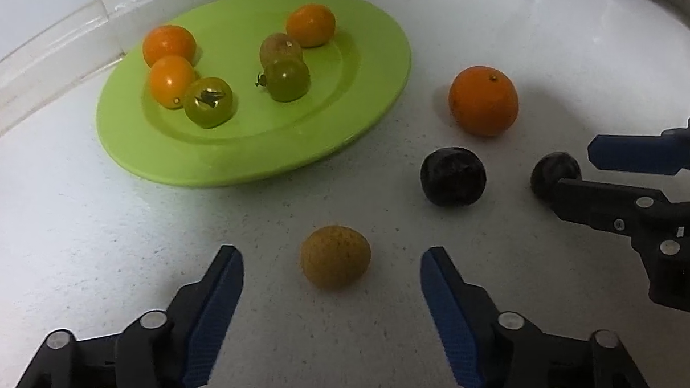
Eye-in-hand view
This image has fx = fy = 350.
A grasp on the round tan fruit located at (337, 256) requires a jaw opening of about 2.8 cm.
